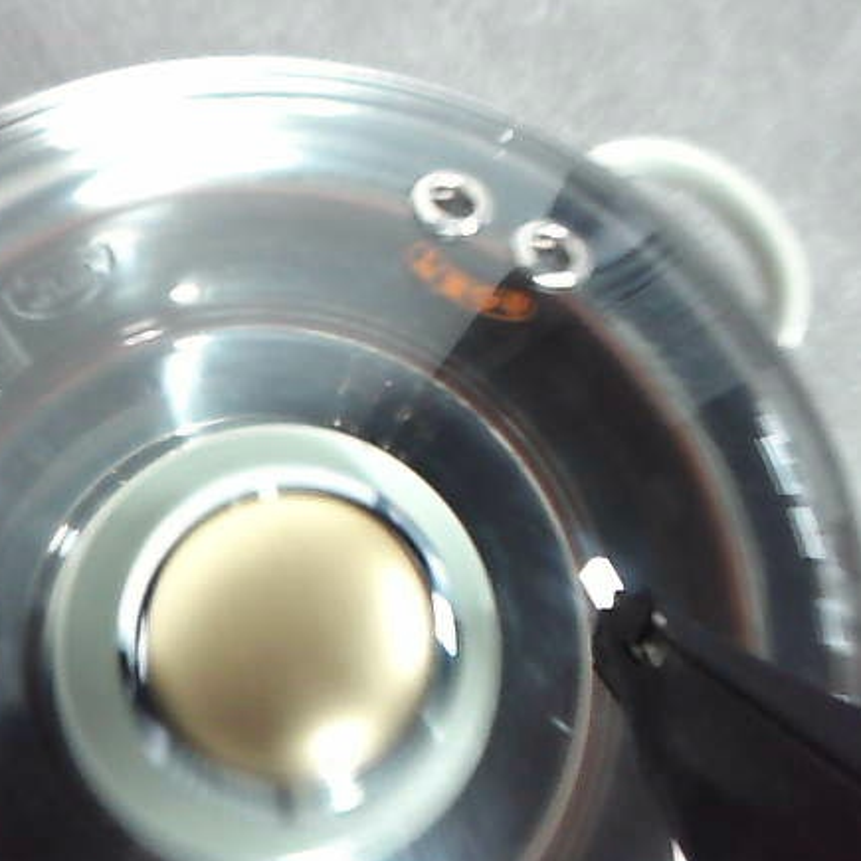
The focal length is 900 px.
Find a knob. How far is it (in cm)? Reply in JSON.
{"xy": [284, 638], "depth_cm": 12.4}
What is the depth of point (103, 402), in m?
0.244
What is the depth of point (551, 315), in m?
0.216
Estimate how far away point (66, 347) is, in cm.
22.6
